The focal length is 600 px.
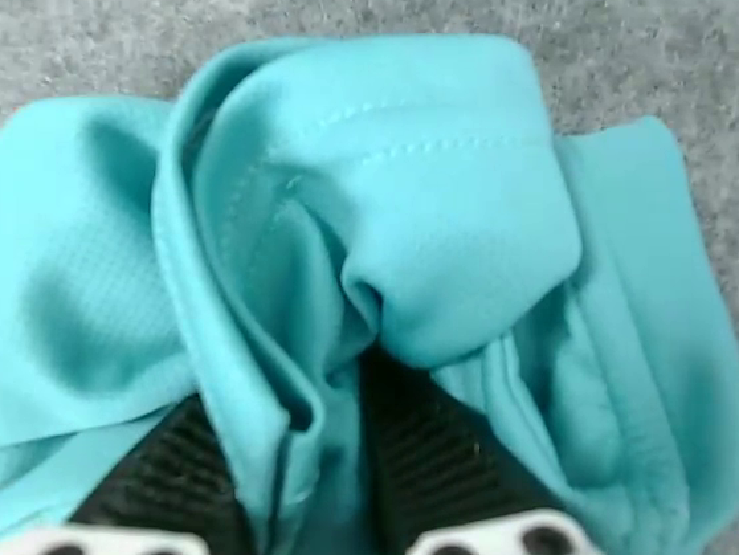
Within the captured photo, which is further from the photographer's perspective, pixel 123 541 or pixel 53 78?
pixel 53 78

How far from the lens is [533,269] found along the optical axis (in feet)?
0.355

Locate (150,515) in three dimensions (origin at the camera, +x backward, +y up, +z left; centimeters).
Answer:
(-8.2, -3.2, 2.9)

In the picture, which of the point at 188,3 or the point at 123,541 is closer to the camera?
the point at 123,541

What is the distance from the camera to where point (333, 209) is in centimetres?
11.0

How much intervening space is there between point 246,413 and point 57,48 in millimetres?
99

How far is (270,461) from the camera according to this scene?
9.5 cm

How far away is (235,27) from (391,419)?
0.093m

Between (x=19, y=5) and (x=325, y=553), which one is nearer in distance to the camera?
(x=325, y=553)

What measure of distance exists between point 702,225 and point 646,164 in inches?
1.12

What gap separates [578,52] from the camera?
0.449 ft

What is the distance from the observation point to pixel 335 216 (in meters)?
0.110

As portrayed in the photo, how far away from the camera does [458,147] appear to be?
4.17 inches

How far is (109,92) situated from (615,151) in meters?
0.113

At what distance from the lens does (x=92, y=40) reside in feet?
0.446

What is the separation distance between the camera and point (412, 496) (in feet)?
0.290

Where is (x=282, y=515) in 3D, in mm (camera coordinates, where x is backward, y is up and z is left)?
(-100, -39, 14)

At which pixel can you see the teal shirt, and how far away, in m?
(388, 224), 0.106 m
